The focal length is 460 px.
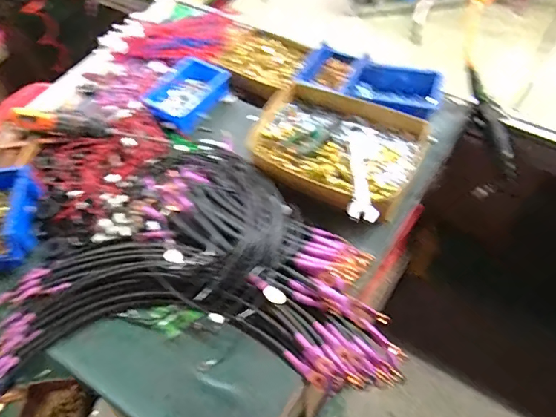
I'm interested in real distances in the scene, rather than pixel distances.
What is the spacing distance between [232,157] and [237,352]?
0.346m

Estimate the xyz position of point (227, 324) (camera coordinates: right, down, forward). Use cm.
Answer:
(-7.1, 16.4, 65.1)

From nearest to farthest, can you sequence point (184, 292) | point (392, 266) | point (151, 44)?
point (184, 292) < point (151, 44) < point (392, 266)

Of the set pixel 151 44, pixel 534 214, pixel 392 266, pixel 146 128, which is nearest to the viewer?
pixel 146 128

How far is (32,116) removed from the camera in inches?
33.76

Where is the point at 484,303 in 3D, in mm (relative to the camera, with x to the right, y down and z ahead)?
(671, 310, 1509)

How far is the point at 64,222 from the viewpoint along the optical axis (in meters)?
0.767

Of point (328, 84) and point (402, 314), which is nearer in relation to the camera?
point (328, 84)

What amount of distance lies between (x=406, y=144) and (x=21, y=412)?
1.253 meters

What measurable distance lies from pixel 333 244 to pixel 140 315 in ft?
0.979

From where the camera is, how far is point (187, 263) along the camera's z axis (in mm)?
676

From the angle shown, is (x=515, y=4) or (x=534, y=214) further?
(x=534, y=214)

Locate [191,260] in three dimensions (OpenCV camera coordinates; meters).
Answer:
(-0.128, 0.077, 0.677)

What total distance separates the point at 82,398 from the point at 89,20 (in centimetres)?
118.9

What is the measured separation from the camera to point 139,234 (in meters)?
0.743

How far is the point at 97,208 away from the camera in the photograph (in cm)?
77.2

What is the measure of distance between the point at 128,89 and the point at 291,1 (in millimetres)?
496

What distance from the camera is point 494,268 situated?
1529 mm

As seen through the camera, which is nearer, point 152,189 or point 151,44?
point 152,189

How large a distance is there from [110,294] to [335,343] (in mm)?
336

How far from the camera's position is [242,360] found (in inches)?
24.68

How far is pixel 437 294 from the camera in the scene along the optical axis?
5.184ft

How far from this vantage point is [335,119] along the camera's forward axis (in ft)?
2.730
